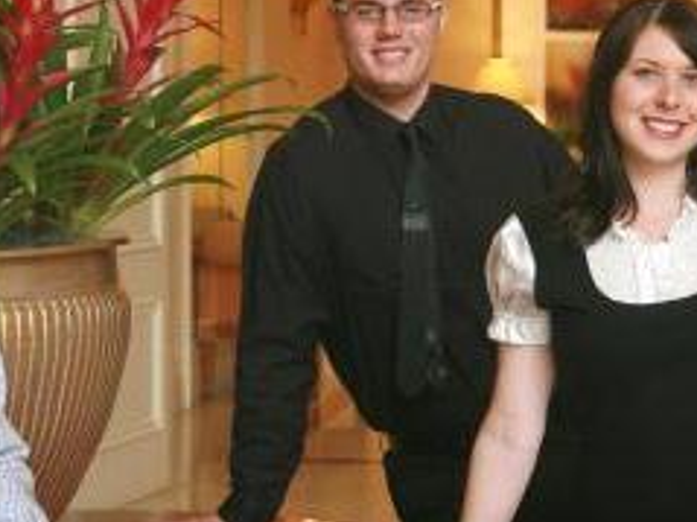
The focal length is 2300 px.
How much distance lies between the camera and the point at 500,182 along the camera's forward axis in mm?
3434

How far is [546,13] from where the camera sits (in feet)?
42.6

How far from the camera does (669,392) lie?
257 cm

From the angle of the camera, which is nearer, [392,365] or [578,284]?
[578,284]

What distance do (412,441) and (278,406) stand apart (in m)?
0.31

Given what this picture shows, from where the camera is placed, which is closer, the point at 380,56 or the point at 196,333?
the point at 380,56

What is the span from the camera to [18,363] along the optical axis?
2.67 m

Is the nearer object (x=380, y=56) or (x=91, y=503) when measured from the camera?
(x=380, y=56)

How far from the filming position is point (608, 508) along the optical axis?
8.44 feet

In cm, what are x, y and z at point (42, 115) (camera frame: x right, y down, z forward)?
(-38, -18, 286)

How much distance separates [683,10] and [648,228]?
0.83 feet

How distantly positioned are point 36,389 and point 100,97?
39cm

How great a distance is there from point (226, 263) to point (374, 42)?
7159mm

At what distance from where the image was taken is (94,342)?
9.06 feet

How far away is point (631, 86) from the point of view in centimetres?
262

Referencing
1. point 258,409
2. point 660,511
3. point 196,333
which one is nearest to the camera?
point 660,511

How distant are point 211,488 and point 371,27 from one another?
463cm

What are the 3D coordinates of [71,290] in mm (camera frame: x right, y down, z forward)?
(-332, 35, 2768)

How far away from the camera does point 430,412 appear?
11.0 ft

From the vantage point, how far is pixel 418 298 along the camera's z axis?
10.9ft

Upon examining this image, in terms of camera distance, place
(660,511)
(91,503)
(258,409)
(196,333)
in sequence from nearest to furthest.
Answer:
(660,511), (258,409), (91,503), (196,333)

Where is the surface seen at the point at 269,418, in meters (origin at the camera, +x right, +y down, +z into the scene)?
(-0.11, 0.21, 3.15)

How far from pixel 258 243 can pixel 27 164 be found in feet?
2.34
